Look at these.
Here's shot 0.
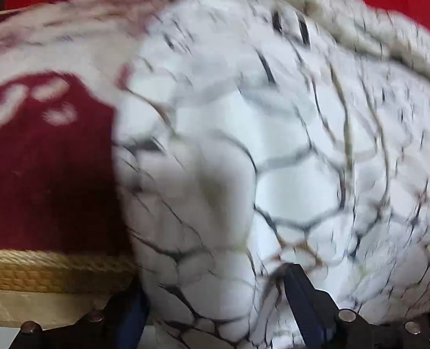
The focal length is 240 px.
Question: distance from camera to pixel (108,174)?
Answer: 111 millimetres.

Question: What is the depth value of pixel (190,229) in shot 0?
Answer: 80 millimetres.

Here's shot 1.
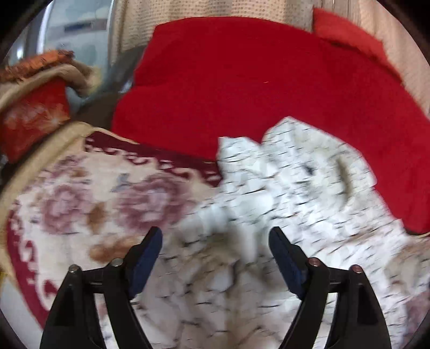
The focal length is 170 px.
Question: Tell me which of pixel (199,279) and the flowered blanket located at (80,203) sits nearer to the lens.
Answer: Pixel (199,279).

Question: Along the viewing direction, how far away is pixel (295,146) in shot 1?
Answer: 318 millimetres.

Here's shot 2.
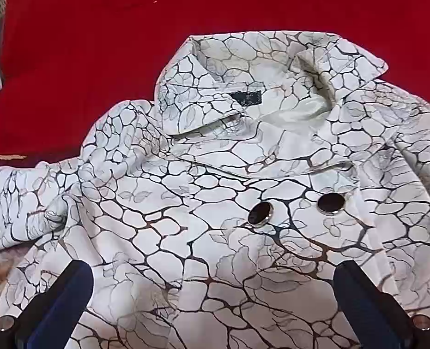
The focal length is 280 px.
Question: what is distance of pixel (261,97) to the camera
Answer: 399 millimetres.

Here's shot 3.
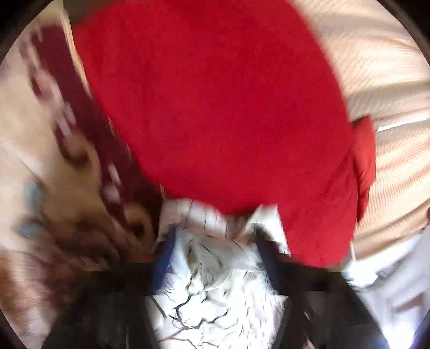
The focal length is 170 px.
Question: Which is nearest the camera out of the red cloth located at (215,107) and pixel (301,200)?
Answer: The red cloth located at (215,107).

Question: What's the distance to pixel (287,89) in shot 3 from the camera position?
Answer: 269 millimetres.

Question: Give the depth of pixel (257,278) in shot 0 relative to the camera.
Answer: 85 millimetres.

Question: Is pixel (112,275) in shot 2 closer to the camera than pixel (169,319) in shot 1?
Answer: No.

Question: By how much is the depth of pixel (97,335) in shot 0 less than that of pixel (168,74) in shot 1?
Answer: 380 millimetres.

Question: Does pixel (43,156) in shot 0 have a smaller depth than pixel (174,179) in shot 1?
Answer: Yes.

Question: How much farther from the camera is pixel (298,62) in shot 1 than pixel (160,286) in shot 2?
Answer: 139 millimetres.

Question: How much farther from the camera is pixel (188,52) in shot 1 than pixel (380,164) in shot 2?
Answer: 186 millimetres.

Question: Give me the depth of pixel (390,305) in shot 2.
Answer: 74 millimetres.

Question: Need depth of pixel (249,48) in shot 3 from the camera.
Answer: 221 millimetres.

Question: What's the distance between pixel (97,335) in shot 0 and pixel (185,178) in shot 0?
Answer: 60 millimetres.

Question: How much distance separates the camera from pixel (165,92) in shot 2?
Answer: 399 millimetres.

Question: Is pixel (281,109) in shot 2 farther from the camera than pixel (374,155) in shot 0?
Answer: Yes.

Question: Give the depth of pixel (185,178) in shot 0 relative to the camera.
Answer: 81 millimetres.

